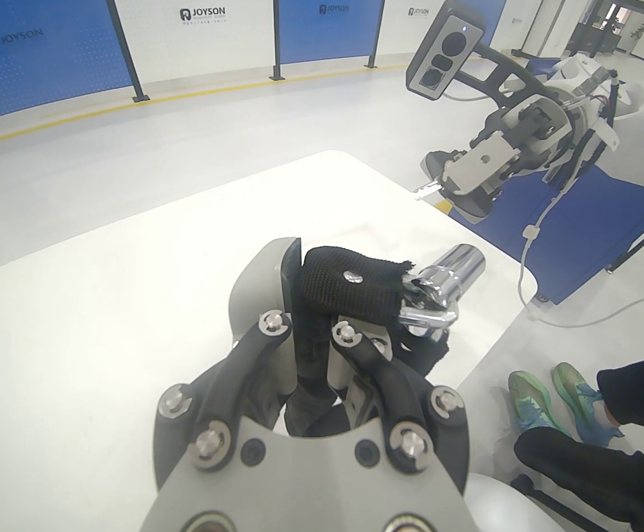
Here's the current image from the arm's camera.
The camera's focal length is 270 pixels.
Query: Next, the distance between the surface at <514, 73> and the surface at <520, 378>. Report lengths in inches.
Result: It comes to 43.0 in.
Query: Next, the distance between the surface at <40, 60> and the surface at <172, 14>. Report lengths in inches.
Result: It comes to 45.5 in.
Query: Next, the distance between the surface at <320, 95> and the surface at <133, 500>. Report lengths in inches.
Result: It comes to 133.6 in.
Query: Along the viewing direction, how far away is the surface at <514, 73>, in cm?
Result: Somewhere near 22.7 cm.
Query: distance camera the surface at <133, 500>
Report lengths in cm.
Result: I'd estimate 25.0 cm.
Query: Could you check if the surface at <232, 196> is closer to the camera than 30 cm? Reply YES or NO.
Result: NO
